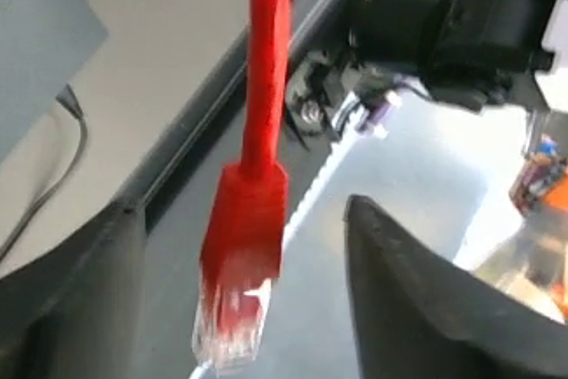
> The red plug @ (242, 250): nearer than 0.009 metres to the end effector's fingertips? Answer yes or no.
no
